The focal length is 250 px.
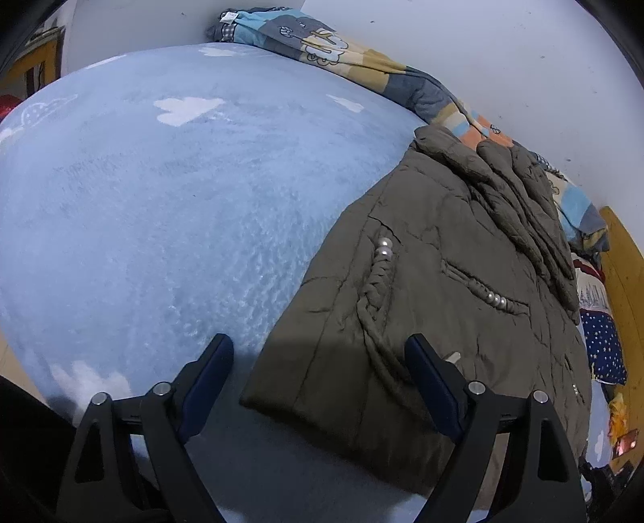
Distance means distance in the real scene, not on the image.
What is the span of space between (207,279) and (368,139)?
0.29m

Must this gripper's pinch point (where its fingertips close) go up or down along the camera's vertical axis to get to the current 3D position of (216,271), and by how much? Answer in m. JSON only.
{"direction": "up", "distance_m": 0.033}

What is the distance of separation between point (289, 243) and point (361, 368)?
0.09 meters

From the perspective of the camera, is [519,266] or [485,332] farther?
[519,266]

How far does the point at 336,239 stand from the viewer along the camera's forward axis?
0.14m

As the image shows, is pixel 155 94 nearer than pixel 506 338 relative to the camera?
No

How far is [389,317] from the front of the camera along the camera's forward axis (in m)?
0.12

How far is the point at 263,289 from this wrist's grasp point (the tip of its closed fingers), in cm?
3.8

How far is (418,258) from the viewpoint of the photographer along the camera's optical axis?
0.510 ft

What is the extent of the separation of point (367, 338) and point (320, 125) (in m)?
0.27

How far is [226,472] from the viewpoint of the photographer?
78 mm

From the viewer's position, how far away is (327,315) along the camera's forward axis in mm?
108

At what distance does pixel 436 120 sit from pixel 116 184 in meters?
0.75

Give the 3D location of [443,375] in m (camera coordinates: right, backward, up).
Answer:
(0.044, -0.075, -0.038)

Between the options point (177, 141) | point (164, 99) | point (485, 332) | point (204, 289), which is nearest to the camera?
point (204, 289)

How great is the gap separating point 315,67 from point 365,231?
2.206ft

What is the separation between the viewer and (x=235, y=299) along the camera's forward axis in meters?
0.12

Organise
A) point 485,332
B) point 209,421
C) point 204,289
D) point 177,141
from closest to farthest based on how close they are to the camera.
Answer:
point 209,421
point 204,289
point 485,332
point 177,141

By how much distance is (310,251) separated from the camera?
0.507ft

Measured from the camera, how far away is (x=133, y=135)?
0.16m

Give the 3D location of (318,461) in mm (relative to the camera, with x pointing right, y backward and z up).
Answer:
(-1, -93, -93)

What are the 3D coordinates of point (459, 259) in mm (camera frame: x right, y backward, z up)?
(114, -180, 8)

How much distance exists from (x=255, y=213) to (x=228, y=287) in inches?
2.24

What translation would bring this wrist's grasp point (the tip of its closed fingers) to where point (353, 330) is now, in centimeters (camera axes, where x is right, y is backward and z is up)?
(1.5, 2.3, 0.7)

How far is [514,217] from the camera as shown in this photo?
236 millimetres

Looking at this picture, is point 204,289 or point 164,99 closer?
point 204,289

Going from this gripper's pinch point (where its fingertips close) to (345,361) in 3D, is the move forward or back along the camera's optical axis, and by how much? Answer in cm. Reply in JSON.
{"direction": "back", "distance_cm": 3.2}
